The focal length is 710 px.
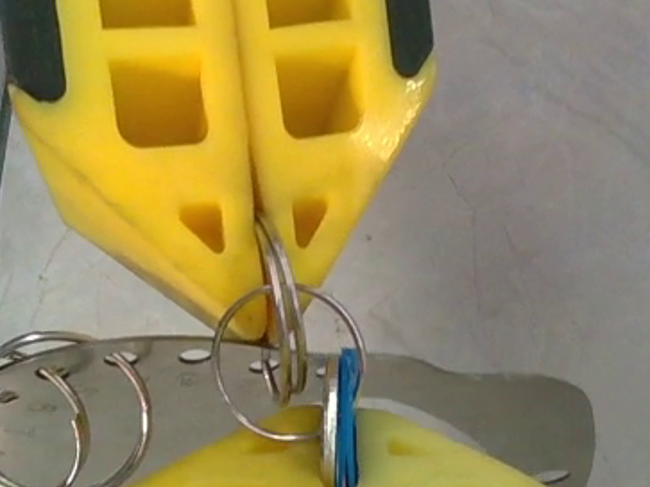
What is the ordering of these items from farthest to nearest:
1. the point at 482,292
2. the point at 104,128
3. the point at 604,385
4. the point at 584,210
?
the point at 584,210 → the point at 482,292 → the point at 604,385 → the point at 104,128

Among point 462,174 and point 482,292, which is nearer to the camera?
point 482,292

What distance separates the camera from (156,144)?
0.291 feet

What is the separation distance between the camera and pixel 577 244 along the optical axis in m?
0.358

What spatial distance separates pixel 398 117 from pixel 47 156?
4.2 cm

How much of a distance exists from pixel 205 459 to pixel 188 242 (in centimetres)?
2.4

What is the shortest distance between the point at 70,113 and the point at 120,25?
14 millimetres

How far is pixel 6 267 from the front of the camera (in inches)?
12.33

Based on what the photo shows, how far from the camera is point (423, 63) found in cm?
8.9

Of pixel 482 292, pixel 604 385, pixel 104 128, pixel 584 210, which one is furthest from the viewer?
pixel 584 210

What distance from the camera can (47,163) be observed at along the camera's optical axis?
0.080m

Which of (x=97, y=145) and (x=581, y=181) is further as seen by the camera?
(x=581, y=181)

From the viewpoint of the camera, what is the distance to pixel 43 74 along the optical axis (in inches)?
3.01

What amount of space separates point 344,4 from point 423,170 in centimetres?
29.5

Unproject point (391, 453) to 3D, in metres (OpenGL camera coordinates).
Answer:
(0.007, -0.024, -0.081)

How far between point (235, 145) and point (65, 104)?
20 millimetres

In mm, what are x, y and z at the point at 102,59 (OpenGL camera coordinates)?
(-25, 21, -78)

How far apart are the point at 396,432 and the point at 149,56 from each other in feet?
0.172

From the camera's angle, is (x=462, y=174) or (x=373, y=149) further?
(x=462, y=174)

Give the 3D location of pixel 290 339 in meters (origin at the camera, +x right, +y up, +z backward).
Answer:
(-0.004, -0.011, -0.086)

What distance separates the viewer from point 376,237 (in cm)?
34.7

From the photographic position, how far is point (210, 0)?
0.081 meters

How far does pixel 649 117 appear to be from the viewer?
0.426 meters
